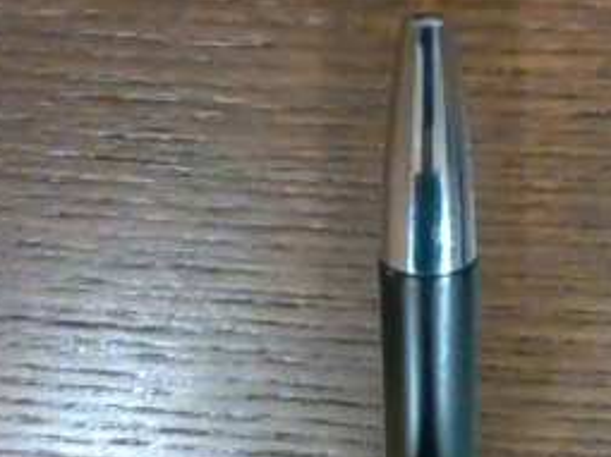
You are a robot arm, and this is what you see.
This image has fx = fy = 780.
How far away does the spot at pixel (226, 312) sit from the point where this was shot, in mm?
85 mm
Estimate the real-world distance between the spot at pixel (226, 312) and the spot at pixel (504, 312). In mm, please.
29 mm
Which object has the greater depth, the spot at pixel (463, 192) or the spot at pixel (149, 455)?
the spot at pixel (149, 455)
